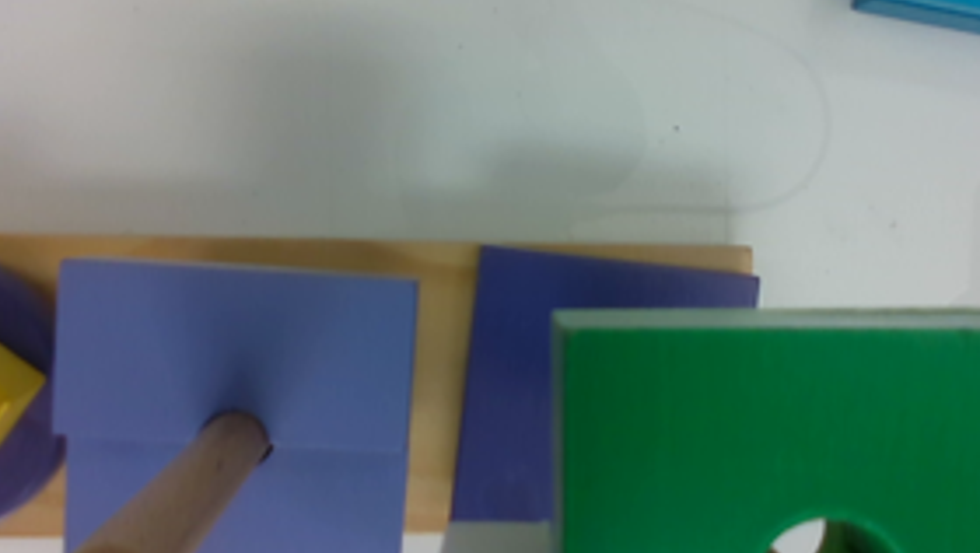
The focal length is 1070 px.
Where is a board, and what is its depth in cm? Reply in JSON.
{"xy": [439, 383], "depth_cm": 30.9}
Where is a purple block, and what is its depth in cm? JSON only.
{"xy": [516, 383], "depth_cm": 29.9}
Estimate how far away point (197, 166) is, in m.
0.319
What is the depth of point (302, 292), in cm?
23.8
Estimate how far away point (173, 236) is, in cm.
31.3
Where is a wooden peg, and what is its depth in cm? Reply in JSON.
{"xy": [155, 530], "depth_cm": 15.9}
